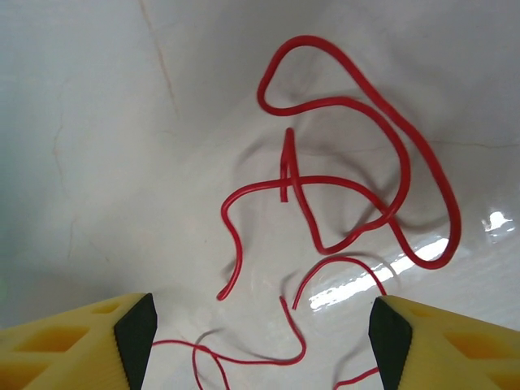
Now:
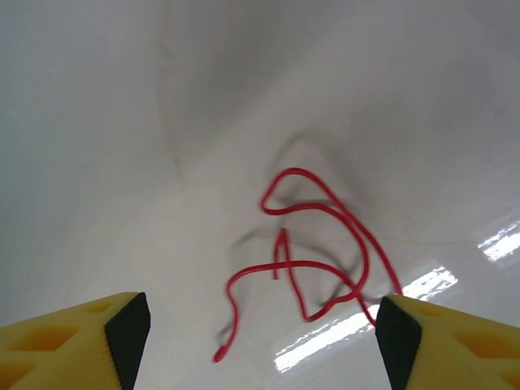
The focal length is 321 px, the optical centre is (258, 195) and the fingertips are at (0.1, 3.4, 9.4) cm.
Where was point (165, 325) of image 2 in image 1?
[167, 258]
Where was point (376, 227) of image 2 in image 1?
[428, 125]
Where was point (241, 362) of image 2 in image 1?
[249, 300]
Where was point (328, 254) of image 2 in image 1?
[355, 167]
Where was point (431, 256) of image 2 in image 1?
[508, 164]
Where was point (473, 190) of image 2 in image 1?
out of view
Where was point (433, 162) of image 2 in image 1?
out of view
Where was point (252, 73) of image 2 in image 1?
out of view
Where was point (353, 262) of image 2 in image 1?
[389, 176]
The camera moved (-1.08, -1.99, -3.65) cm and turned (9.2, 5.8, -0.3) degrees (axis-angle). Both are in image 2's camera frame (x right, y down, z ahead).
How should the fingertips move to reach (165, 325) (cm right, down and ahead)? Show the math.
Match in image 1: (167, 258)
Lens distortion: small
Corrected for the turn = (167, 258) rotated by (-9.2, -5.8, 0.3) degrees = (125, 317)
Disparity in x = 125 - 165 = -40 px
Pixels from centre = 125 - 258 = -133 px
Depth = (focal length * move right - pixels from centre * move ahead) / disparity = (321 * (-1.08) - (-133) * (-3.65)) / (-40) = (-346.68 - 485.45) / (-40) = -832.13 / (-40) = 20.8 cm
Right of the camera = (x - centre x) * depth / focal length = (165 - 258) * 20.8 / 321 = -6.0 cm
Down from the camera = (y - centre y) * depth / focal length = (325 - 195) * 20.8 / 321 = 8.4 cm
Offset = (right, down, depth) - fingertips = (-6.0, 8.4, 20.8) - (0.1, 3.4, 9.4) = (-6.1, 5.0, 11.4) cm
Between the fingers? no
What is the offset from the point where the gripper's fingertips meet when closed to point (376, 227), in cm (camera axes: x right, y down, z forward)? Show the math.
Match in image 1: (428, 125)
Lens distortion: small
Corrected for the turn = (428, 125) rotated by (-9.2, -5.8, 0.3) degrees = (386, 180)
Disparity in y = 180 - 227 = -47 px
Pixels from centre = 180 - 195 = -15 px
Depth = (focal length * move down - pixels from centre * move ahead) / disparity = (321 * (-1.99) - (-15) * (-3.65)) / (-47) = (-638.79 - 54.75) / (-47) = -693.54 / (-47) = 14.8 cm
Right of the camera = (x - centre x) * depth / focal length = (376 - 258) * 14.8 / 321 = 5.4 cm
Down from the camera = (y - centre y) * depth / focal length = (227 - 195) * 14.8 / 321 = 1.5 cm
Offset = (right, down, depth) - fingertips = (5.4, 1.5, 14.8) - (0.1, 3.4, 9.4) = (5.3, -1.9, 5.4) cm
Between the fingers? no
